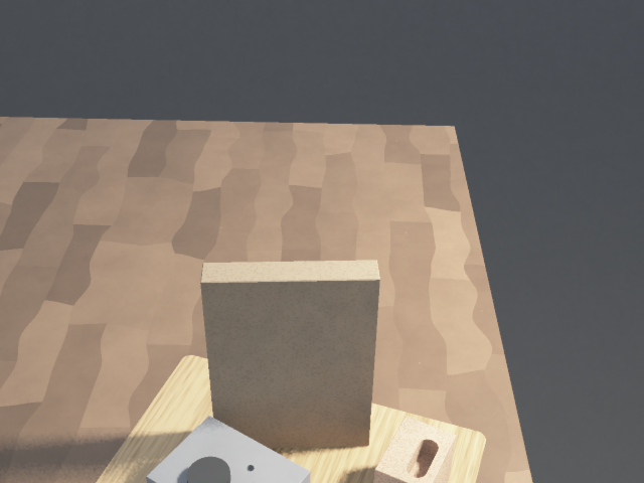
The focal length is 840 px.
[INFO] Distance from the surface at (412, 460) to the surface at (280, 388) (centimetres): 14 cm
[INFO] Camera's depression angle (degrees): 36°
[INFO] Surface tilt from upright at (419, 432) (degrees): 90°
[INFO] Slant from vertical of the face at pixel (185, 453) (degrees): 90°
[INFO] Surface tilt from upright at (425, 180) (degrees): 90°
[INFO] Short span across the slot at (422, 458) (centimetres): 2 cm
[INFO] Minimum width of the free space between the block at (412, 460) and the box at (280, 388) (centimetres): 4 cm
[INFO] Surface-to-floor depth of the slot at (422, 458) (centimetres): 2 cm
